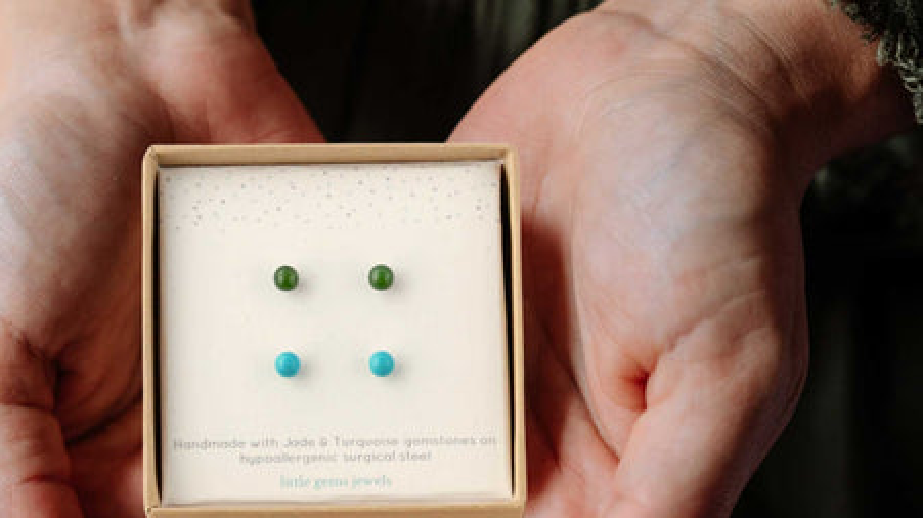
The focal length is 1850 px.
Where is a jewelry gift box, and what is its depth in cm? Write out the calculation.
Position in the image: (332, 336)
Endpoints: (148, 152), (520, 516)
Size in the image = sqrt((520 - 148)**2 + (516 - 152)**2) = 520 px
Actual size ~ 10.3 cm
Depth = focal length * actual size / size in the image = 1850 * 10.3 / 520 = 36.6 cm
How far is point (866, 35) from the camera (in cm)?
37.7
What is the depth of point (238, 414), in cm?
36.4
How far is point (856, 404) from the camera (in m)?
0.44
